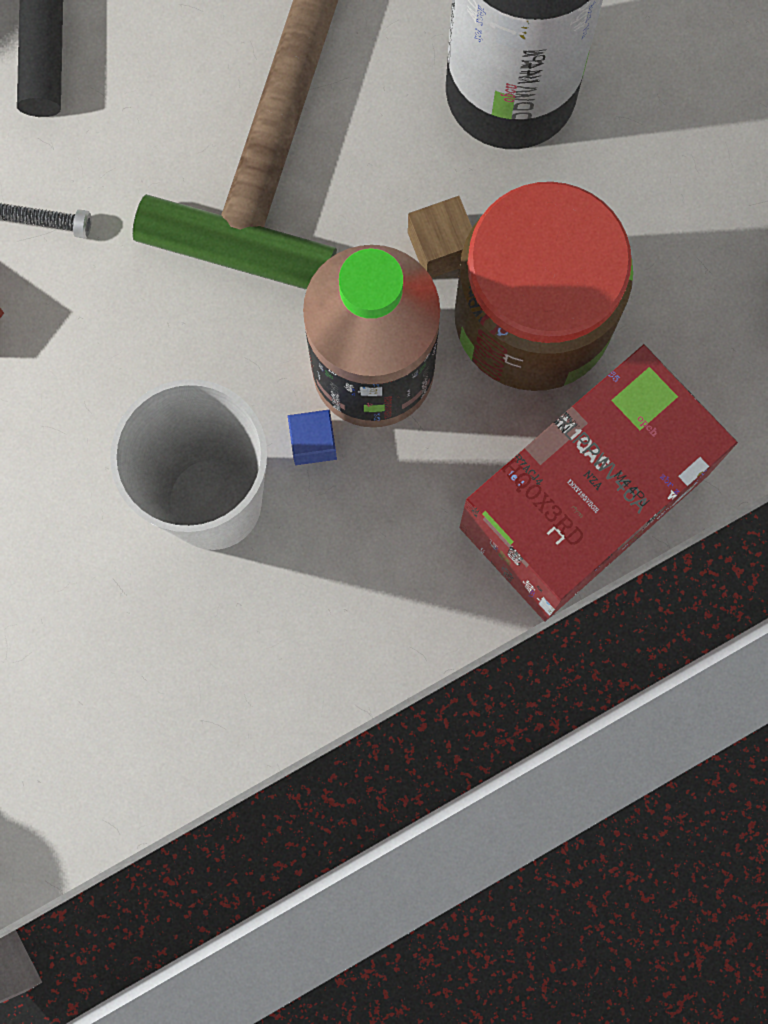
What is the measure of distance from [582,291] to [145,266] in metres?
0.256

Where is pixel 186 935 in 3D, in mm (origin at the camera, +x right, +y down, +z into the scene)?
(-205, 440, 1683)

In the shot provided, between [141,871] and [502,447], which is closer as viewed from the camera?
[502,447]

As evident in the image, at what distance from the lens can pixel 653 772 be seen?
0.418 meters

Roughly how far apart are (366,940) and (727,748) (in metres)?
1.368

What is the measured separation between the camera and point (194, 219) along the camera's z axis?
0.887m

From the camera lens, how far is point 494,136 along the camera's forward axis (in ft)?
2.984

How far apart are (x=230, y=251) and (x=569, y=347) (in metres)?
0.199

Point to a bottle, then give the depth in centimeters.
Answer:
(372, 334), 77.3 centimeters

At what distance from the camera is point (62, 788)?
0.853 m

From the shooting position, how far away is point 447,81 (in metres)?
0.911

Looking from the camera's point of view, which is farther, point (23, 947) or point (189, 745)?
point (23, 947)

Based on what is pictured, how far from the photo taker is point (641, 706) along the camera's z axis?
421 mm

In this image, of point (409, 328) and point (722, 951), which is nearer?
point (409, 328)

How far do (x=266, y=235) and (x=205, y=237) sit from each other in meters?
0.033

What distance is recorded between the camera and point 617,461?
80.6cm

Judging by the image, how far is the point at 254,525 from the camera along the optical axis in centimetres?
87.6

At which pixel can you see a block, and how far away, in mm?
(312, 437), 866 mm

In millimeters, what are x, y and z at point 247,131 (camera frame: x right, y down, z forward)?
(-78, -217, 925)
